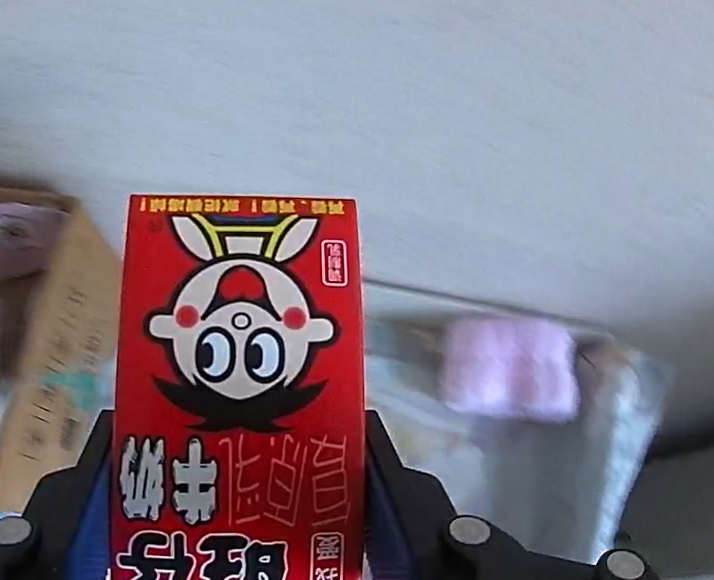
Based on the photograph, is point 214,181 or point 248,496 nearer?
point 248,496

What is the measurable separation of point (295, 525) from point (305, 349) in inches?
1.33

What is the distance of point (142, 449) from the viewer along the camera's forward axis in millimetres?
94

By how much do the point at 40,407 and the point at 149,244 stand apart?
7.57 inches

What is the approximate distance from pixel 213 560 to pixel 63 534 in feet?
0.098

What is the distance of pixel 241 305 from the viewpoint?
10.4 centimetres

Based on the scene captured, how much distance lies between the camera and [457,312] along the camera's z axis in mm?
337

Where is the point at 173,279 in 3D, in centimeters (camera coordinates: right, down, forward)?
(-3.6, -0.2, 10.3)

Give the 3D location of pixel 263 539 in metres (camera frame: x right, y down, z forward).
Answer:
(-0.015, 0.046, 0.093)

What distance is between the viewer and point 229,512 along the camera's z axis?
93mm

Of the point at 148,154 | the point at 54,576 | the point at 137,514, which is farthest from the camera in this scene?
the point at 148,154

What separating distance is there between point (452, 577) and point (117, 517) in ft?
0.203

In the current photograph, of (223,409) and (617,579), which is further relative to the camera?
(223,409)

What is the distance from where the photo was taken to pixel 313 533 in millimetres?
96

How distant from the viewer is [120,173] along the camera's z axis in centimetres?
25.0

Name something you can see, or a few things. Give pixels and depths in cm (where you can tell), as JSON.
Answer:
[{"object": "pink towel", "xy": [508, 379]}, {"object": "box", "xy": [22, 321]}, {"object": "red milk carton", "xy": [240, 409], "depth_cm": 9.9}]

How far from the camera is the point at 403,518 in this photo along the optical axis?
8.7cm

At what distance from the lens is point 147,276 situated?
0.103 m
